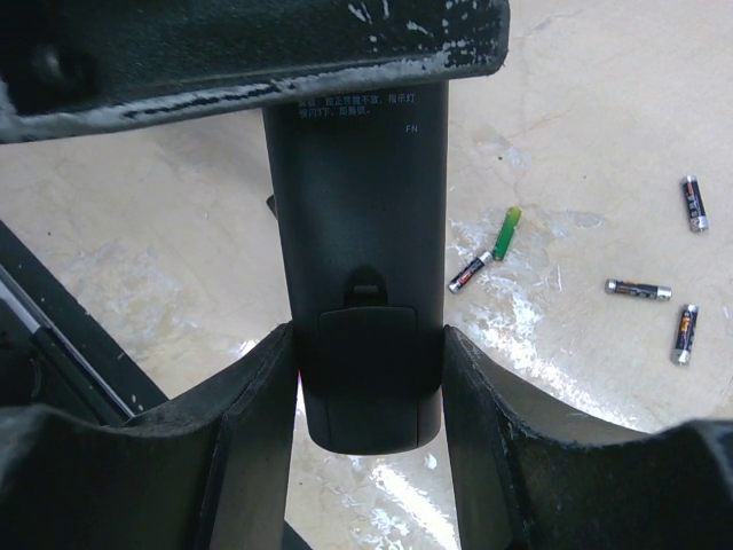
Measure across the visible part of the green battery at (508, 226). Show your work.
True size ≈ 4.5 cm
Opposite edges: (496, 260), (516, 208)
Apparent size = sqrt((516 - 496)^2 + (260 - 208)^2) = 56 px
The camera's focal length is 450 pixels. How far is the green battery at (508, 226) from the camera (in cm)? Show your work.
Distance = focal length * true size / apparent size = 450 * 4.5 / 56 = 36.2 cm
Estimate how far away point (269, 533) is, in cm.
9.9
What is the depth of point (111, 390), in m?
0.403
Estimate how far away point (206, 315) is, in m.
0.399
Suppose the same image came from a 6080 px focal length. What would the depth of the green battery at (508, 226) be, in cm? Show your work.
Distance = focal length * true size / apparent size = 6080 * 4.5 / 56 = 488.6 cm
